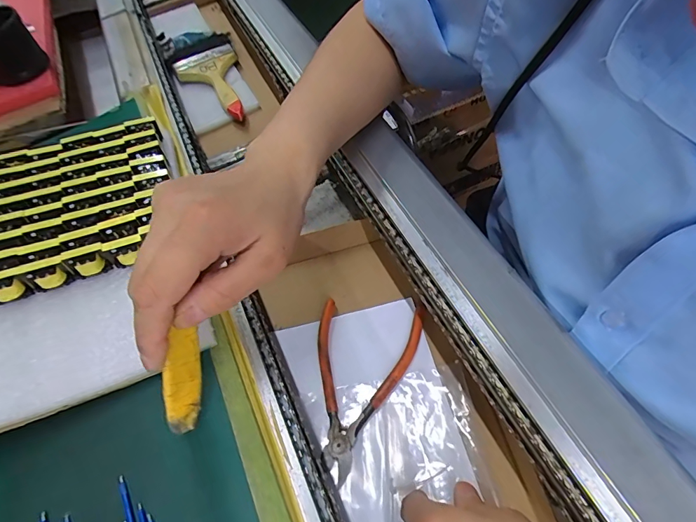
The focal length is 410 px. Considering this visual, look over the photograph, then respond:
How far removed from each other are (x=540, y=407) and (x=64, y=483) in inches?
10.86

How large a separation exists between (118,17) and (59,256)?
42.9cm

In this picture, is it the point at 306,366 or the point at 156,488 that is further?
the point at 306,366

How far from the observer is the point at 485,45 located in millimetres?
256

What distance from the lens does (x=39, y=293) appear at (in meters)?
0.273

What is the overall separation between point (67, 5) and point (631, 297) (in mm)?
813

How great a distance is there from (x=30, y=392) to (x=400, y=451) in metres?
0.251

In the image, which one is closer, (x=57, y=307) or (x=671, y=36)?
(x=671, y=36)

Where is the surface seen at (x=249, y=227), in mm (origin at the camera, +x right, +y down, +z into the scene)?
(-49, -16, 199)

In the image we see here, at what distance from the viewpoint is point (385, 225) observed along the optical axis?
1.026 ft

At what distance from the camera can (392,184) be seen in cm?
31.7

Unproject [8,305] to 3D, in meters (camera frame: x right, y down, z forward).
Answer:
(-0.225, 0.029, 0.267)

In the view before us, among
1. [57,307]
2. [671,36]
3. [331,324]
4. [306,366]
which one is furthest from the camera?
[306,366]

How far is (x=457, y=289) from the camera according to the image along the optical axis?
0.870 feet

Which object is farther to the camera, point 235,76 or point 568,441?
point 235,76

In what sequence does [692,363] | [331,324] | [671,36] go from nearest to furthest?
[671,36], [692,363], [331,324]

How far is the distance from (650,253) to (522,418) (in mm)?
110

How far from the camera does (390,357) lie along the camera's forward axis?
36.0 centimetres

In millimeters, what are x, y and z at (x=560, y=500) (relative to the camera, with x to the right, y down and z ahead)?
(121, 136, 231)

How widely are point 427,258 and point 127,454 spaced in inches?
8.76

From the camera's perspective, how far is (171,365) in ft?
0.687

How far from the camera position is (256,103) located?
1.878 ft

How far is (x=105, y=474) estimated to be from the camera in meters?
0.235
